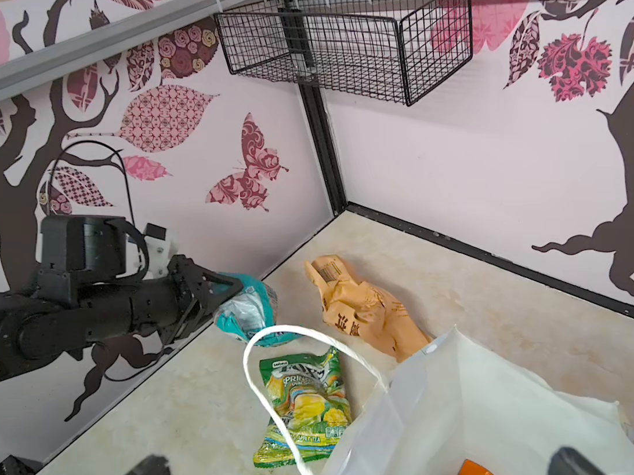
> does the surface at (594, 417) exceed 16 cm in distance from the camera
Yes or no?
Yes.
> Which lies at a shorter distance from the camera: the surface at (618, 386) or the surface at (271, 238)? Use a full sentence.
Between the surface at (271, 238) and the surface at (618, 386), the nearer to the camera turns out to be the surface at (618, 386).
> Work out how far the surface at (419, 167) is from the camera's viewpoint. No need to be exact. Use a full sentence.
The surface at (419, 167) sits 73 cm from the camera.
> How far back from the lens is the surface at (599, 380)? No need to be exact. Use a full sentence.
The picture puts the surface at (599, 380) at a depth of 46 cm.
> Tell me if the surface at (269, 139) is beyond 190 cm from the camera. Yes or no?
No.
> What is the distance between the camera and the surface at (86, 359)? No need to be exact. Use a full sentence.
The z-distance from the camera to the surface at (86, 359) is 69 cm.
